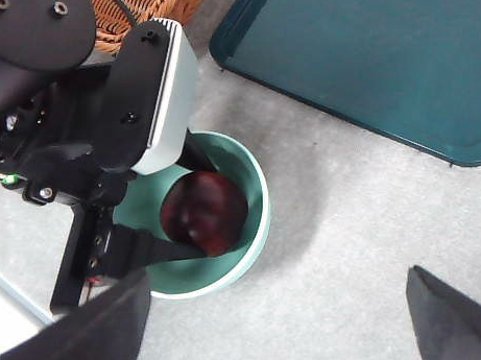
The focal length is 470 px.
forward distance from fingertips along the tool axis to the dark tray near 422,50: 28.5 cm
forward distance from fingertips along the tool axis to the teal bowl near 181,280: 16.8 cm
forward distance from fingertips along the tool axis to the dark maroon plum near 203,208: 18.3 cm
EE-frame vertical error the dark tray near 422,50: up 2.4 cm
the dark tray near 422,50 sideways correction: right 11.5 cm
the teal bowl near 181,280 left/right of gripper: left
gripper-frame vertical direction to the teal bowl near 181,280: down
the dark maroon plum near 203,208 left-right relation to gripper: left
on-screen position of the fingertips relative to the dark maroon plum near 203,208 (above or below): below
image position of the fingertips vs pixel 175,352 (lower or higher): higher
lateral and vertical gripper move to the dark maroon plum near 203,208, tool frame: left 5.1 cm and down 6.7 cm
